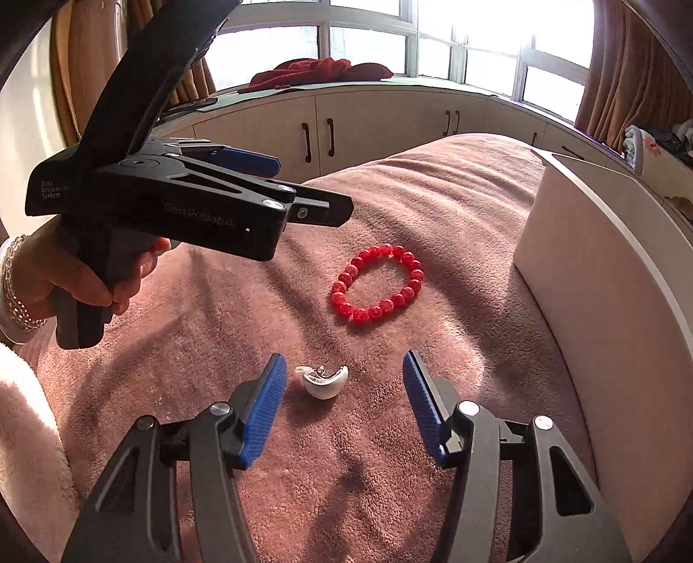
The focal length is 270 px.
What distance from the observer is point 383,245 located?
0.702ft

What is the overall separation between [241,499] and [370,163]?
1.367 feet

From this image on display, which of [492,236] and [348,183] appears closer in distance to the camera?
[492,236]

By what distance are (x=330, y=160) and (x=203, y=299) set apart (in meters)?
0.749

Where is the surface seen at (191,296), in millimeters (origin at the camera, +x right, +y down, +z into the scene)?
(-129, 6, 195)

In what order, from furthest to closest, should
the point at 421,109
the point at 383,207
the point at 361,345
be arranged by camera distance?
1. the point at 421,109
2. the point at 383,207
3. the point at 361,345

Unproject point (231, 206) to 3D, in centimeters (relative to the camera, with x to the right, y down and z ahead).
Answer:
(-3.8, -2.7, 8.0)

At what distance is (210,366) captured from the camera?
15.3 cm

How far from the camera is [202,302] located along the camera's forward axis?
189 mm

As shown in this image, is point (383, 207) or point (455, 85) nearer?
point (383, 207)

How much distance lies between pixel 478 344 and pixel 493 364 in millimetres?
17

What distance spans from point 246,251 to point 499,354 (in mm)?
156

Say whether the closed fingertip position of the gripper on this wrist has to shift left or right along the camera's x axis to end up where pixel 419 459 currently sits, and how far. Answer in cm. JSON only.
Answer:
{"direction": "right", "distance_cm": 3.6}

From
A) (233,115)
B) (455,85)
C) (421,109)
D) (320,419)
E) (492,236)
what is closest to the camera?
(320,419)

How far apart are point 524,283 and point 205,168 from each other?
0.229 metres

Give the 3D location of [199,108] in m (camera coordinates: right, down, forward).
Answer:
(-0.475, -0.579, 0.611)

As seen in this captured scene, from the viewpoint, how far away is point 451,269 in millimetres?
194

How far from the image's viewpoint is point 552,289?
0.147 m

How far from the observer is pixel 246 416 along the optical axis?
7.6 cm

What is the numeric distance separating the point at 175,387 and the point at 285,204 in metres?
0.141

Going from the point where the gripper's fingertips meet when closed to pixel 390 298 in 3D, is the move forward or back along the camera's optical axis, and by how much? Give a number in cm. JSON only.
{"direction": "forward", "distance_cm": 5.2}

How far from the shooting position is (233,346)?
0.163m

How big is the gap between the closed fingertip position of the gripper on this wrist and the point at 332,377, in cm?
2.1

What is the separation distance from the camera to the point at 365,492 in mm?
106

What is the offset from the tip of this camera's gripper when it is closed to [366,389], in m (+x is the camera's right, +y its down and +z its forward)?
(0.010, 0.021, 0.015)

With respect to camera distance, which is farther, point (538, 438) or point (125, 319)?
point (125, 319)

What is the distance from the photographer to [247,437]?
68 mm
